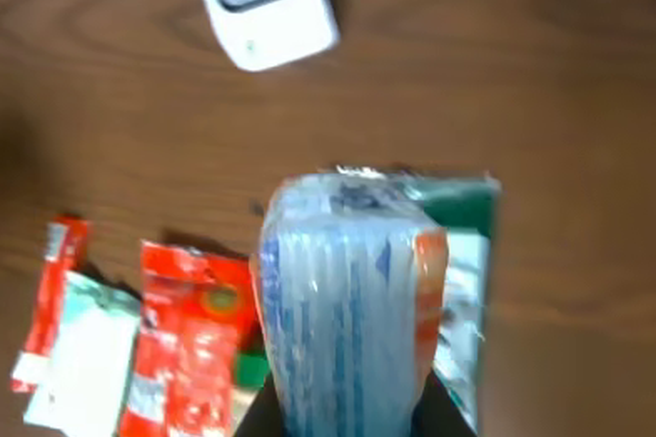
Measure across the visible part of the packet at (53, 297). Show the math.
True size ≈ 15.6 cm
Edge pixels: (30, 390), (73, 217)
Size in pixels = √((73 − 30)² + (390 − 217)²) = 178 px
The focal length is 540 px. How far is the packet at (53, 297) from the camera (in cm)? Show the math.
Distance from the camera = focal length × true size ÷ size in pixels = 540 × 15.6 ÷ 178 = 47.3 cm
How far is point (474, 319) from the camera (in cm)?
41.4
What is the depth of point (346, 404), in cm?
7.3
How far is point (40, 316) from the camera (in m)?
0.476
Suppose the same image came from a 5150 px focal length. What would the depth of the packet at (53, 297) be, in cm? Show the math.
Distance from the camera = focal length × true size ÷ size in pixels = 5150 × 15.6 ÷ 178 = 451.3 cm
